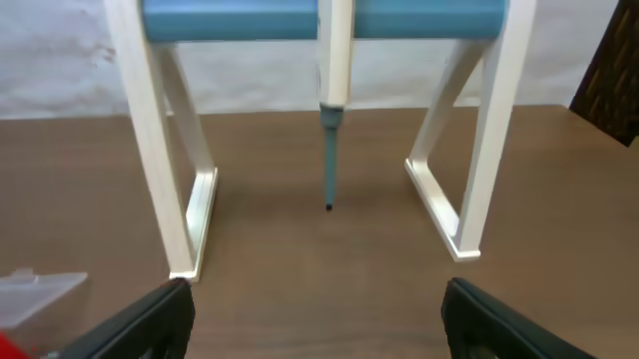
Q: Locate a pipette and estimate the distance from the camera (cm).
A: column 334, row 69, 22.6cm
Q: Find a stand and give the pixel.
A: column 230, row 20
Q: Please report the distance between the lens and the point at column 49, row 84. Use cm. Reply in plain English.
A: The distance between the lens and the point at column 49, row 84 is 51.5cm.
Q: Roughly how far is the point at column 199, row 164 from the point at column 61, row 37 in the actual scene? Use cm. Reply in plain English.
A: As the crow flies, the point at column 199, row 164 to the point at column 61, row 37 is 30.7cm.
